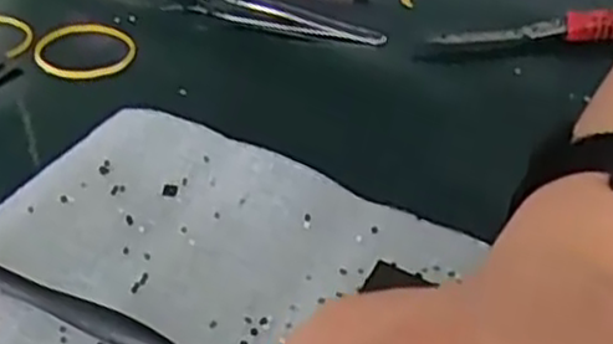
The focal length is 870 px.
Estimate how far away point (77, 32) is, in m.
0.420
